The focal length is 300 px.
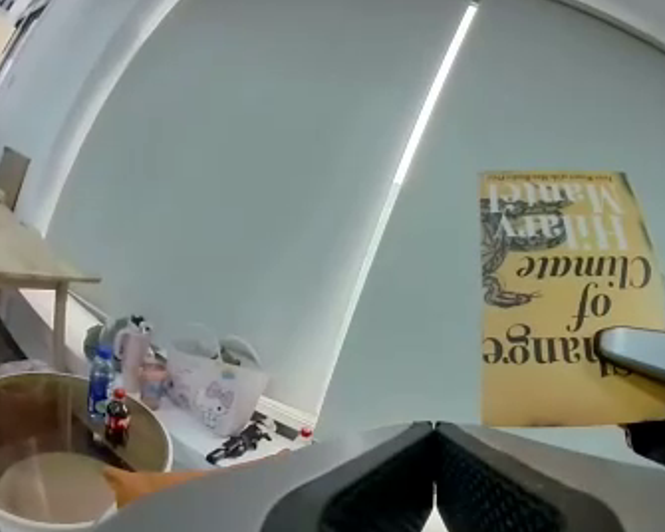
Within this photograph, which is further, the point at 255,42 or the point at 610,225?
the point at 255,42

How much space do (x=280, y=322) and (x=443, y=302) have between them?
0.554 meters

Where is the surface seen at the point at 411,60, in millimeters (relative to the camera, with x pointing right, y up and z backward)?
(259, 797, -1004)

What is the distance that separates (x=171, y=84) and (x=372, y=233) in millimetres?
1268

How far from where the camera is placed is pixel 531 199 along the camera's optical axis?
0.220 m

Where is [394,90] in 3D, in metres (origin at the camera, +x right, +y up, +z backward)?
(0.195, 0.653, -1.010)

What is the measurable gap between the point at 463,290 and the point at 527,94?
777mm

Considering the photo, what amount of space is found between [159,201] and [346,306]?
3.045 feet

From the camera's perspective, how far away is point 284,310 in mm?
1053

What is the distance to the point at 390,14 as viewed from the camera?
1058mm

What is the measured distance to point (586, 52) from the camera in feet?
2.565

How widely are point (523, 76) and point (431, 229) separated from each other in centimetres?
71.2

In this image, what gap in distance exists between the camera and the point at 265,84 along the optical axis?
1.181 m

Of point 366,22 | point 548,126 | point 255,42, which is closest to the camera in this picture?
point 548,126

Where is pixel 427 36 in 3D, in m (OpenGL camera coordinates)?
(0.320, 0.928, -0.996)

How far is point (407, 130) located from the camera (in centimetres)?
97.8

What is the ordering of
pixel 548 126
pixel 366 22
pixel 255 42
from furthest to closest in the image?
pixel 255 42, pixel 366 22, pixel 548 126

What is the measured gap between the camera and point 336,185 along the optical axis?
3.397ft

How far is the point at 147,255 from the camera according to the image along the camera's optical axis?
1.266 meters

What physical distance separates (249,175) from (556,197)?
1100mm

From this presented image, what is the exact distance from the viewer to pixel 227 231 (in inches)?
45.29

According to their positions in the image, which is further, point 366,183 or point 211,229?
point 211,229
